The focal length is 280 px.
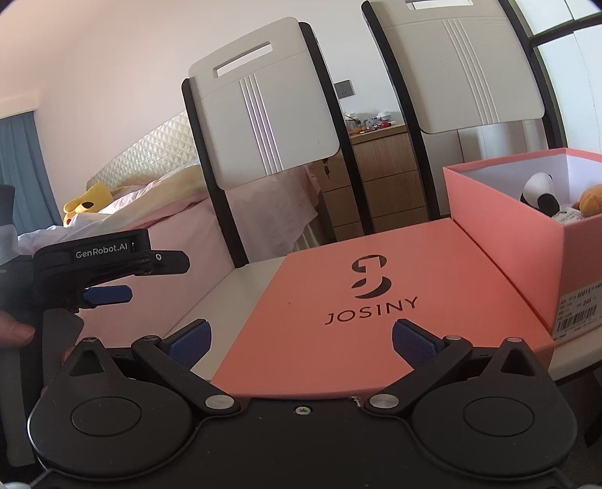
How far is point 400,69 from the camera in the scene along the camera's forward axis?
1.365 ft

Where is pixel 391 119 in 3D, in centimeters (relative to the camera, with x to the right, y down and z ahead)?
(42.3, -64.3, 121.4)

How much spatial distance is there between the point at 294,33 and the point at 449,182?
43.0cm

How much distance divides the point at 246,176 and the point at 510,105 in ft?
1.886

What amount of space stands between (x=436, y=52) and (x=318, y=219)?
2.851 feet

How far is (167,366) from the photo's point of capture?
0.227 ft

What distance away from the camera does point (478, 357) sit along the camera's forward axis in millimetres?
73

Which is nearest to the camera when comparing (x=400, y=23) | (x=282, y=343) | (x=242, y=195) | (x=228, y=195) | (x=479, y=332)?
(x=479, y=332)

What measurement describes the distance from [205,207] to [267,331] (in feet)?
1.429

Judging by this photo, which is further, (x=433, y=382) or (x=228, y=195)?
(x=228, y=195)

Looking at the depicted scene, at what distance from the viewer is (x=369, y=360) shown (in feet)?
0.697

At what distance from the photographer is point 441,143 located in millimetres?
1218

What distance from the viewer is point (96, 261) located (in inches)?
5.11

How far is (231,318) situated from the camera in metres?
0.429

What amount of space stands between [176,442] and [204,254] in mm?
569

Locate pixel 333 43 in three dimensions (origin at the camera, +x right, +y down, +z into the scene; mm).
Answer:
(149, -1060, 1134)

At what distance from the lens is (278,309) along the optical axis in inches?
13.37

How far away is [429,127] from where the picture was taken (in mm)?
440

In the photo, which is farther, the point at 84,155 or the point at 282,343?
the point at 84,155

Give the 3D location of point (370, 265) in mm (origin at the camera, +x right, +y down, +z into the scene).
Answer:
(89, 19, 371)

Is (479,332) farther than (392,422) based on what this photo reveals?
Yes

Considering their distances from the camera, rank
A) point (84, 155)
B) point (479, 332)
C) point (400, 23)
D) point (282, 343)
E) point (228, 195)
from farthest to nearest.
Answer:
point (84, 155) > point (228, 195) > point (400, 23) > point (282, 343) > point (479, 332)

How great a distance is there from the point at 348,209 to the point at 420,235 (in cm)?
64.9
